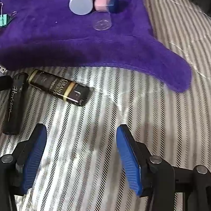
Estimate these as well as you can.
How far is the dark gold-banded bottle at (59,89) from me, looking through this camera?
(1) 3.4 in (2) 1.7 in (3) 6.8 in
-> 3
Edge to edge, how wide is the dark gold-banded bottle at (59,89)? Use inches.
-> 0.9 in
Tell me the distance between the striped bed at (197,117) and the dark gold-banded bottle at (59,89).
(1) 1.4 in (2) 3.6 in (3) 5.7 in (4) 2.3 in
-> 3
